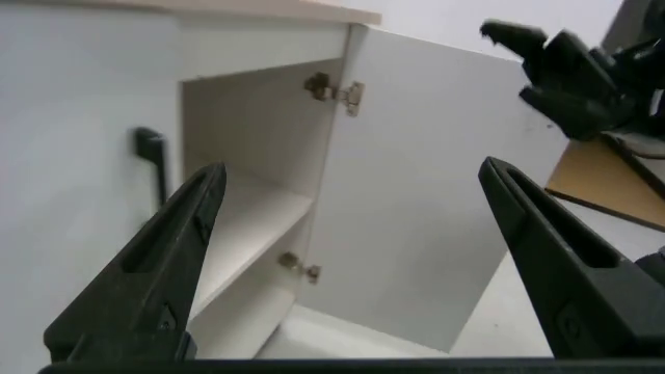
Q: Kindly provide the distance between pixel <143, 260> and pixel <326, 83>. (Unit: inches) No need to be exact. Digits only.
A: 22
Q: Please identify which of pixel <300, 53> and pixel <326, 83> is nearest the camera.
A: pixel <300, 53>
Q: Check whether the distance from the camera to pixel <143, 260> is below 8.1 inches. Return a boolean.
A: true
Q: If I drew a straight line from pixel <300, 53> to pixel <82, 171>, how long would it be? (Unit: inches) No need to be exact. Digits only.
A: 11
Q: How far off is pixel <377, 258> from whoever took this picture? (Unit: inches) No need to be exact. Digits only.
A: 29
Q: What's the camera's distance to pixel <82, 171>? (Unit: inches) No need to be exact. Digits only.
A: 9
